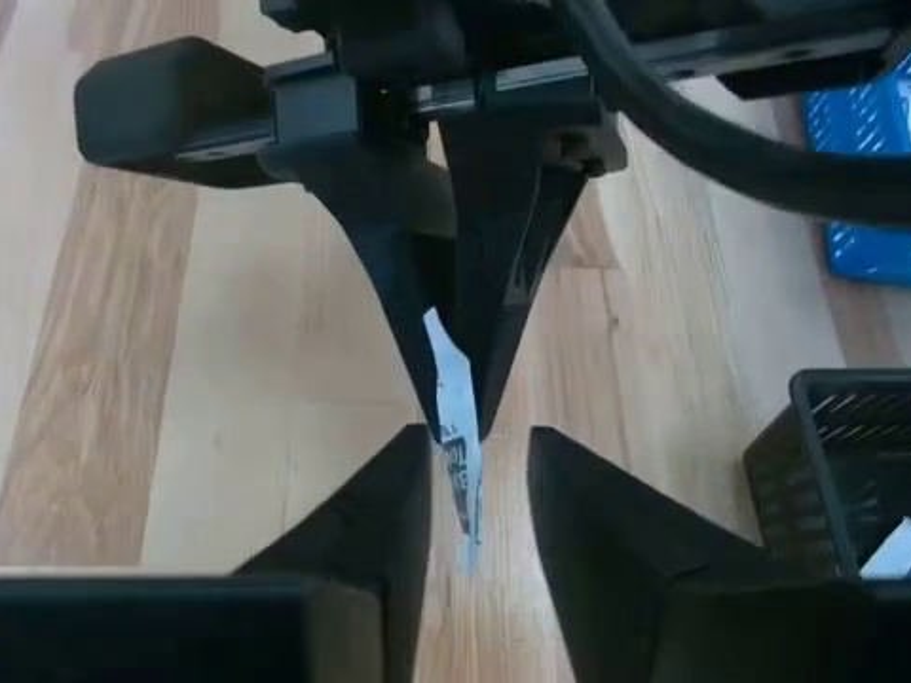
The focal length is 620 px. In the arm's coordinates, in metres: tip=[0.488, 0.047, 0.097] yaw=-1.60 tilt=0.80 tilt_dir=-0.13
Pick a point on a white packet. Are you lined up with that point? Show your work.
White packet: pixel (456, 435)
Spot straight below the gripper: (418, 529)
Error right in the image ≈ 0.002 m
Error up in the image ≈ 0.012 m
Image right, in the arm's axes = (cos(yaw), sin(yaw)) = (cos(-1.60), sin(-1.60)) = (-0.029, -1.000)
Image up, in the arm's axes = (-sin(yaw), cos(yaw)) = (1.000, -0.029)
Move = error right × image right + error up × image up = 0.002 × (-0.029, -1.000) + 0.012 × (1.000, -0.029) = (0.012, -0.002) m
Goal = tip + move = (0.488, 0.047) + (0.012, -0.002) = (0.500, 0.045) m
Length of the move = √(0.012² + (-0.002)²) = 0.012 m
Lined up (within 0.02 m)? 0.012 < 0.02, so yes
